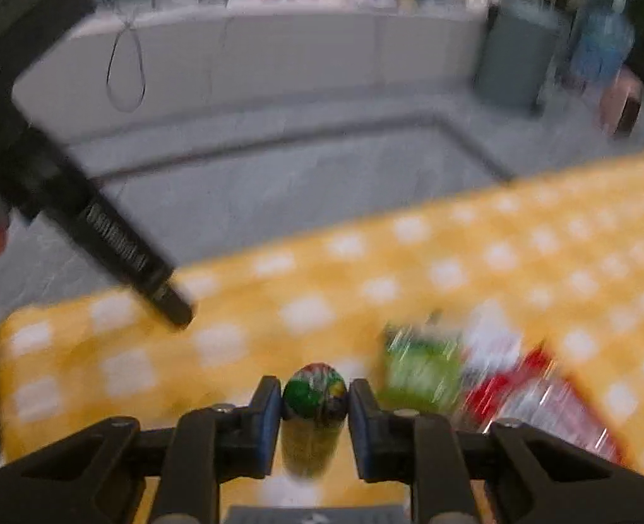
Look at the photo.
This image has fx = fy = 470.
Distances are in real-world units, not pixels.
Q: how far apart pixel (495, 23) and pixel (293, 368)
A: ~5.3 ft
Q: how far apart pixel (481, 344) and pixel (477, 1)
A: ~5.3 ft
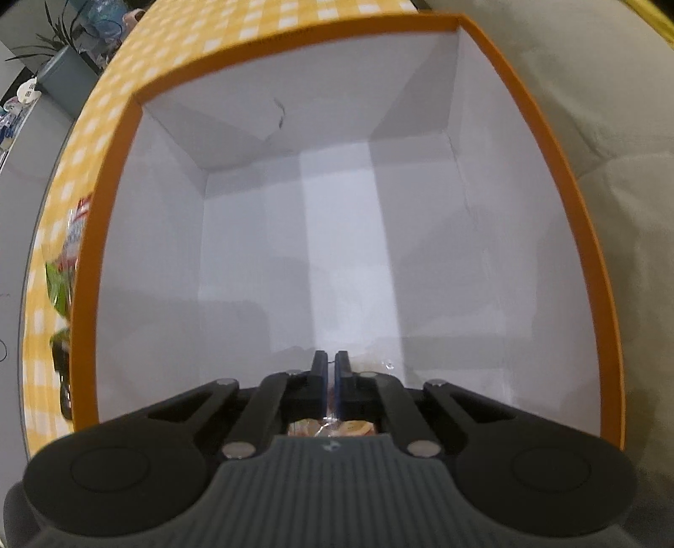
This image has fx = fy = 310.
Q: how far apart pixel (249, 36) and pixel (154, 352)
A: ~1.3 ft
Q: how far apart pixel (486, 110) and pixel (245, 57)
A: ~0.4 ft
